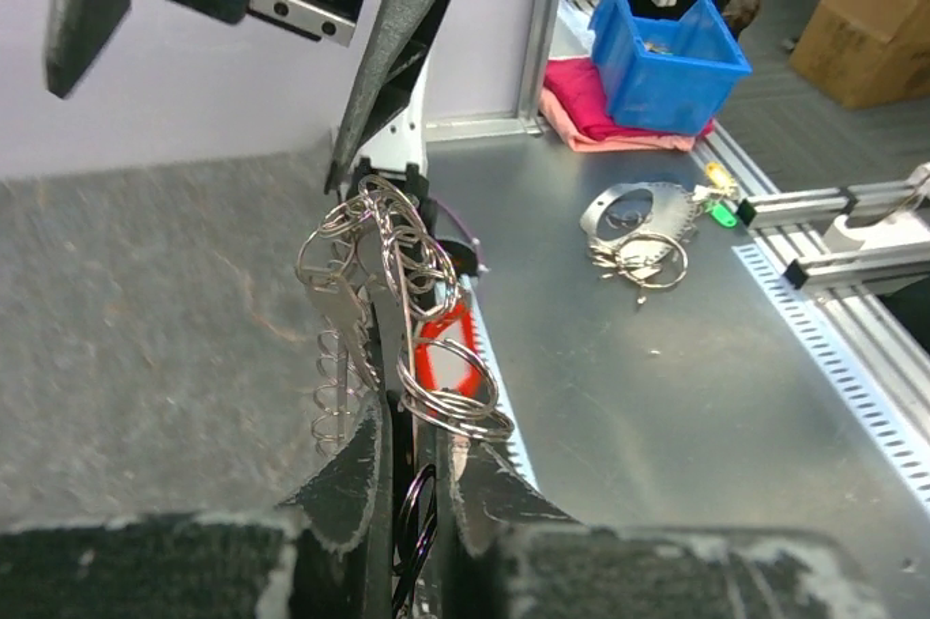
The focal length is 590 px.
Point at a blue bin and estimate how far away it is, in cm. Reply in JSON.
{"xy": [666, 61], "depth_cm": 75.3}
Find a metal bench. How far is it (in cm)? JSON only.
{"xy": [655, 381], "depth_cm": 59.7}
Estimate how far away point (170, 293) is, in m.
0.658
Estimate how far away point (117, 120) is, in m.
0.788
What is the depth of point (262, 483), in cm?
52.0
